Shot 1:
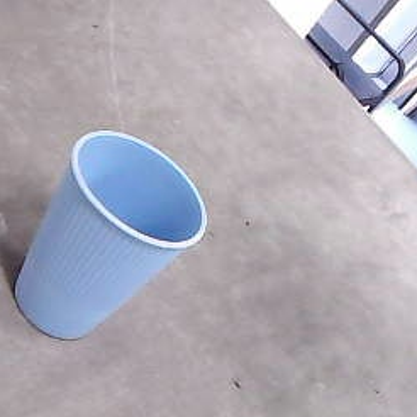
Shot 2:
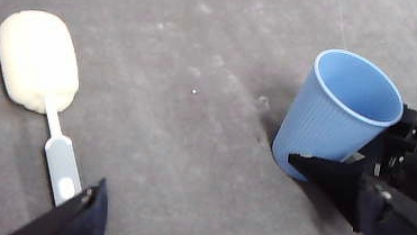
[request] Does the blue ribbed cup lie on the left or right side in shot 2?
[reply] right
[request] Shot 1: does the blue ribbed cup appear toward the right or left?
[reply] left
